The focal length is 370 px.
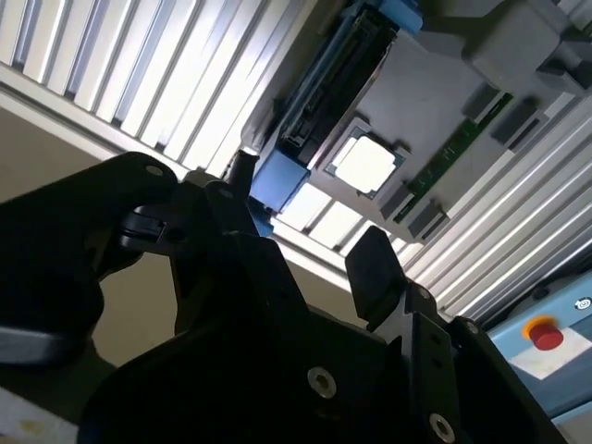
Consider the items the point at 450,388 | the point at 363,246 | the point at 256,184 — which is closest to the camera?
the point at 450,388

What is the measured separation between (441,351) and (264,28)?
0.888 feet

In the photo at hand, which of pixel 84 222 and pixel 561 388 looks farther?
pixel 561 388

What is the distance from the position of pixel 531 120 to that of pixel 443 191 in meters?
0.090

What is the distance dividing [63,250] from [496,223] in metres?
0.396

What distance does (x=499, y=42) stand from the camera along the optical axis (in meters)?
0.156

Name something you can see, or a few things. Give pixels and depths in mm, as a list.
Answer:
- disk [319,88]: 158 mm
- red button [546,336]: 378 mm

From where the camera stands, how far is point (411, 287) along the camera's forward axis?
11.4 centimetres

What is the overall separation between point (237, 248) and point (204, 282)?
0.014 meters

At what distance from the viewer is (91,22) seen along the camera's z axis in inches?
10.78

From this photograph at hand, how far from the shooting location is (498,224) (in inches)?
14.74

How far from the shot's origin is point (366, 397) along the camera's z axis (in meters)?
0.071

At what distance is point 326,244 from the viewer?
38.2cm

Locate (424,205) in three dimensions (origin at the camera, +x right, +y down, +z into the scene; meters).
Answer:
(0.122, -0.018, 0.348)

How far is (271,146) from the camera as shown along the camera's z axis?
172 mm

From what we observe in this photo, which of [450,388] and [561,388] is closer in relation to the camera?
[450,388]

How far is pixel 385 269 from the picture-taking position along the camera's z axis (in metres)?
0.124

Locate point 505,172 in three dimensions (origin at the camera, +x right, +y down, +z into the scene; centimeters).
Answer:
(19.8, -5.0, 34.4)
